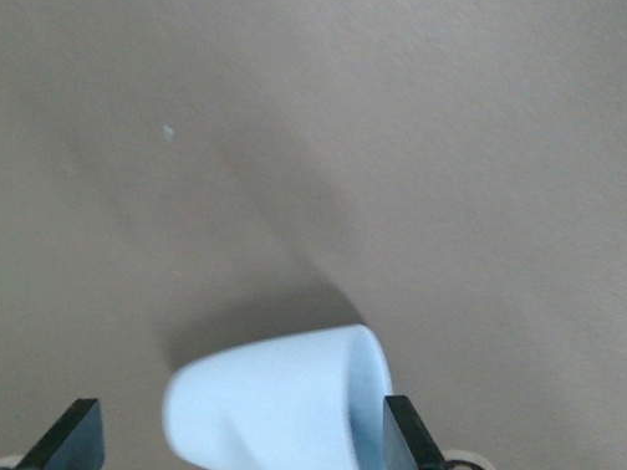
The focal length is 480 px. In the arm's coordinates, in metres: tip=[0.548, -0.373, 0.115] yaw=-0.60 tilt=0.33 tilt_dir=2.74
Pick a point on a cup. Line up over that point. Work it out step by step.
Cup: at (278, 412)
Going straight down, the gripper lands at: (298, 357)
Error right in the picture ≈ -0.006 m
Error up in the picture ≈ -0.021 m
Picture right, in the arm's axes = (cos(yaw), sin(yaw)) = (cos(-0.60), sin(-0.60)) = (0.825, -0.565)
Picture up, in the arm's axes = (-sin(yaw), cos(yaw)) = (0.565, 0.825)
Move = error right × picture right + error up × picture up = -0.006 × (0.825, -0.565) + (-0.021) × (0.565, 0.825) = (-0.017, -0.014) m
New position = tip + move = (0.548, -0.373) + (-0.017, -0.014) = (0.531, -0.387) m
Distance to move = √((-0.017)² + (-0.014)²) = 0.022 m
Already lined up (within 0.02 m)? 0.022 ≥ 0.02, so no
